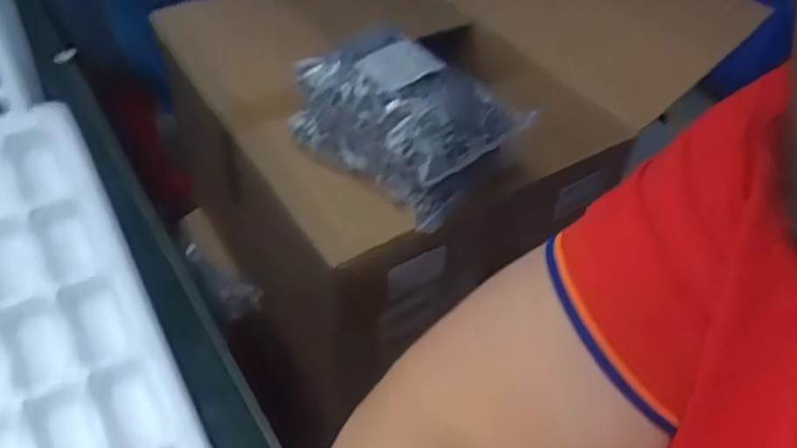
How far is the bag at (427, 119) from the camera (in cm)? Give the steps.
Edge pixels: (298, 60), (473, 183)
True size ≈ 20.9 cm
Size in pixels = √((473 − 298)² + (183 − 60)²) = 214 px
Focal length ≈ 650 px
Depth = focal length × true size / size in pixels = 650 × 20.9 / 214 = 63.5 cm
